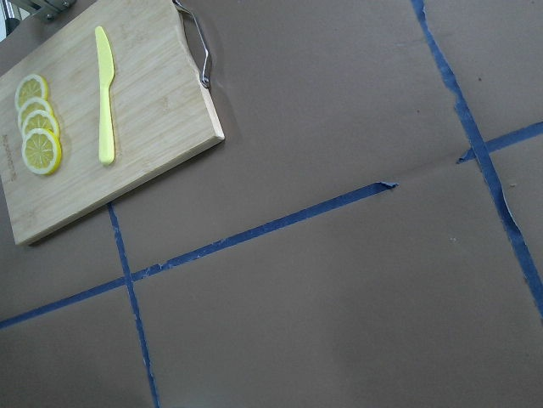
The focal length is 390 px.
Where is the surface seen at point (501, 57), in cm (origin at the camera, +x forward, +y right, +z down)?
(33.1, 19.4, -12.3)

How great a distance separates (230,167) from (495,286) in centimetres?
27.1

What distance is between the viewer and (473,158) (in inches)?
13.16

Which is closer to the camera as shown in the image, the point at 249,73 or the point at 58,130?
the point at 249,73

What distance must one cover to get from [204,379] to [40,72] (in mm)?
445

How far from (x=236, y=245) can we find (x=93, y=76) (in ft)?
0.92

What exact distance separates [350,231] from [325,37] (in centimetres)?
19.3

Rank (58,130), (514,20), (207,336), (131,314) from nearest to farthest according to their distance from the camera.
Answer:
(514,20) < (207,336) < (131,314) < (58,130)

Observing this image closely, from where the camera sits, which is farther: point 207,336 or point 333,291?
point 207,336

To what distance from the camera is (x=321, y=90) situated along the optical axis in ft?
1.28

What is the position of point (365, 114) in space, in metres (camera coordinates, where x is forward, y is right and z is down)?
(0.371, 0.088, -0.084)

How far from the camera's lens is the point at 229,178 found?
0.42 m

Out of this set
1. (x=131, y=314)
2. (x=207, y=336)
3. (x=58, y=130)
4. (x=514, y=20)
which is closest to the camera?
(x=514, y=20)

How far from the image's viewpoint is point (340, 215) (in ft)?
1.23

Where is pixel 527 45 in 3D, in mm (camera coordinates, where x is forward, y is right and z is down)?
(324, 212, -131)

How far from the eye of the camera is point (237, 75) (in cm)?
42.5

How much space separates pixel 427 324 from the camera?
34.0 cm

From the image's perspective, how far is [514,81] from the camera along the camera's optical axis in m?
0.33

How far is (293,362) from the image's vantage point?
0.38m

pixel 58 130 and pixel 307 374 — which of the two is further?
pixel 58 130

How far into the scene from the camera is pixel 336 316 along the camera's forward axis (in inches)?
14.55

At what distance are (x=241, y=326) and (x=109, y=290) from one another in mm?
179

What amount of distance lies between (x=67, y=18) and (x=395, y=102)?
45.1 centimetres
